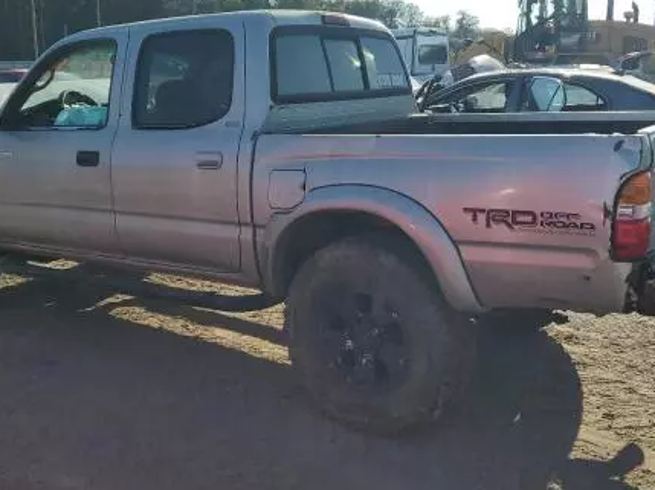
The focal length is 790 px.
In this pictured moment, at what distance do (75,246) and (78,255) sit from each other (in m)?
0.08

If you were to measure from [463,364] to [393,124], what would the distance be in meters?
2.04

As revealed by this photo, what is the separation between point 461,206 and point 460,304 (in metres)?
0.45

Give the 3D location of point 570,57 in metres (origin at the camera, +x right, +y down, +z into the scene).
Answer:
(6.96, -5.38, 22.42)

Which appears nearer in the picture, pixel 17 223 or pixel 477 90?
pixel 17 223

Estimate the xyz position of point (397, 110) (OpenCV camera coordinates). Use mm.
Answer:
(477, -912, 5348)

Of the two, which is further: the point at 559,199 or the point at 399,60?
the point at 399,60

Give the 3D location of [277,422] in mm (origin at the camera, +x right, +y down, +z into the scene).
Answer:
(-255, 900, 4045)

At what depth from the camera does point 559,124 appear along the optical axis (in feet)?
16.2

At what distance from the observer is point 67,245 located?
514cm

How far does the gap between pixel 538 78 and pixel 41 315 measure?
236 inches

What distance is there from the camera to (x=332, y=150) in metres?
3.75

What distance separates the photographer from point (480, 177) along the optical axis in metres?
3.33

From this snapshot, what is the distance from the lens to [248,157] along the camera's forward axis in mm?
4052

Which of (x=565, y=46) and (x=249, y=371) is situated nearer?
(x=249, y=371)

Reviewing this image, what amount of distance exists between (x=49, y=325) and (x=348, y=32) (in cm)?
291

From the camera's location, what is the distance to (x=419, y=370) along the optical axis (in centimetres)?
365

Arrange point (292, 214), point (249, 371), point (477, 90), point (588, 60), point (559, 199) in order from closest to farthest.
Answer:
point (559, 199)
point (292, 214)
point (249, 371)
point (477, 90)
point (588, 60)

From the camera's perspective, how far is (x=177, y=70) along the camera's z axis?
4527mm

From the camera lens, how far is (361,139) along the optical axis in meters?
3.66

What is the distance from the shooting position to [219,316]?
5.72 m

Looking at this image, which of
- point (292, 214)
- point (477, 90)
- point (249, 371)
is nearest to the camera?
point (292, 214)

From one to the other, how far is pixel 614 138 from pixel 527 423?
1.59 metres
